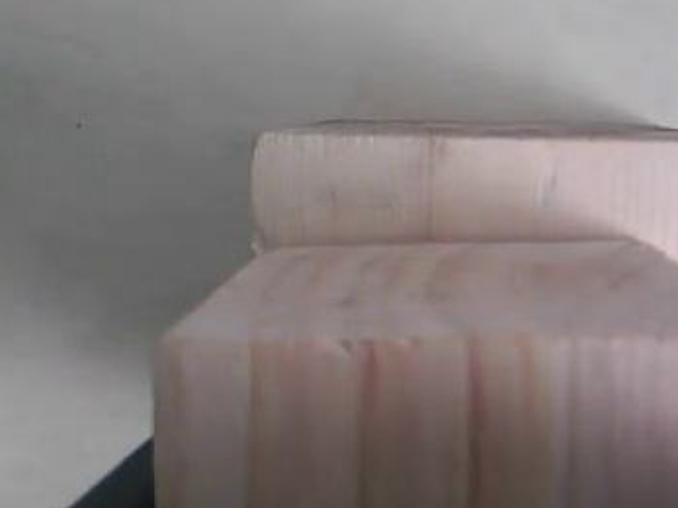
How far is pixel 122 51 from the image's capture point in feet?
0.768

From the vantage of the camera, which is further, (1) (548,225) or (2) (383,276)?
(1) (548,225)

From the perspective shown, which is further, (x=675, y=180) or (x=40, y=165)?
(x=40, y=165)

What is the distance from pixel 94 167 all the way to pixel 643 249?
14.7 centimetres

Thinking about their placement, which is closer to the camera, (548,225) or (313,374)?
(313,374)

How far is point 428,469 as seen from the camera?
0.094 metres

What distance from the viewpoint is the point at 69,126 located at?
0.239 m

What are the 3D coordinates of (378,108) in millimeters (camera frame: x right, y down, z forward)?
(9, -34, 226)

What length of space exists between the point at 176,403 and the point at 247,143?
142 millimetres

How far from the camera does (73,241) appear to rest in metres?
0.244

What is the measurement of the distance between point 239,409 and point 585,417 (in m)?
0.034

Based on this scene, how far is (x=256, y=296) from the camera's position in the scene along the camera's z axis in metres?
0.114

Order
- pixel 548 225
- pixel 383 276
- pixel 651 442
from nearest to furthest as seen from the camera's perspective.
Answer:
pixel 651 442 → pixel 383 276 → pixel 548 225

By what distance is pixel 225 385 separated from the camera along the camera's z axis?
96 mm

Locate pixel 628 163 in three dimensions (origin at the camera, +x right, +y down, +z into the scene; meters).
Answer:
(0.044, -0.014, 0.143)

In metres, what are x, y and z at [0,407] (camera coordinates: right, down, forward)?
(-0.083, 0.038, 0.255)

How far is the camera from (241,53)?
0.229 m

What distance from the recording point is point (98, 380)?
249mm

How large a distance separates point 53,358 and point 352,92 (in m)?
0.099

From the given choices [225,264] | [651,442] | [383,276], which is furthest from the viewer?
[225,264]

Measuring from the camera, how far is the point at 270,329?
0.098 metres

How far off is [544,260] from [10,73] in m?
0.158

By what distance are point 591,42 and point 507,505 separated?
14.9 cm
